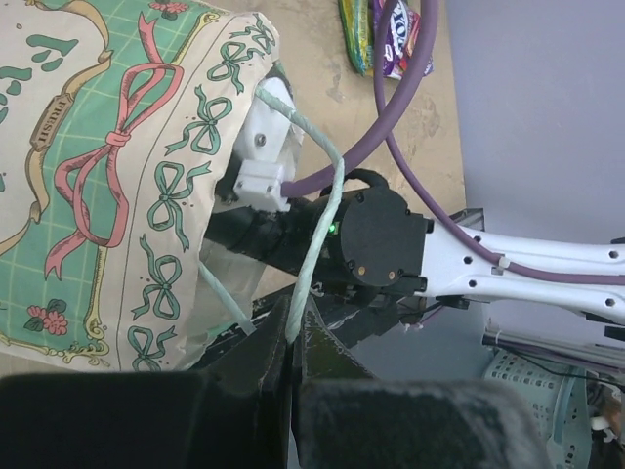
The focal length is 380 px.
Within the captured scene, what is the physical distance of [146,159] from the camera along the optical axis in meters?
0.153

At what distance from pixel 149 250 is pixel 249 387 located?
110mm

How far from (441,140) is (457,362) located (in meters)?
0.467

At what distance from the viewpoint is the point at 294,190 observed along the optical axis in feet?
0.608

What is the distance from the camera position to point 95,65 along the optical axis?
155 millimetres

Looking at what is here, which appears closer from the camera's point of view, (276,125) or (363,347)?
(276,125)

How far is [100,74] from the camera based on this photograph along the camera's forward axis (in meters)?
0.154

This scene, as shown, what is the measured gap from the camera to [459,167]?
80.5cm

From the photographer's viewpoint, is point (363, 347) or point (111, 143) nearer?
point (111, 143)

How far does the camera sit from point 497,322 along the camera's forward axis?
891 mm

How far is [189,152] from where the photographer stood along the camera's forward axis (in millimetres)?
152

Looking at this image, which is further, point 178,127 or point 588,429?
point 588,429

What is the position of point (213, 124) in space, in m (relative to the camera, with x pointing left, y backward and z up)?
(0.042, -0.153, 0.046)

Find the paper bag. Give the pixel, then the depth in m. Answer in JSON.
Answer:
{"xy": [117, 176], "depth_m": 0.152}

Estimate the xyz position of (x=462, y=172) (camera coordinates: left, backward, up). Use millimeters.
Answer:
(-311, -812, 140)

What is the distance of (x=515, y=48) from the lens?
71.8 cm

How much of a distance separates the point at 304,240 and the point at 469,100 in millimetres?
730

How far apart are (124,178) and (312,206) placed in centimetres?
10.5
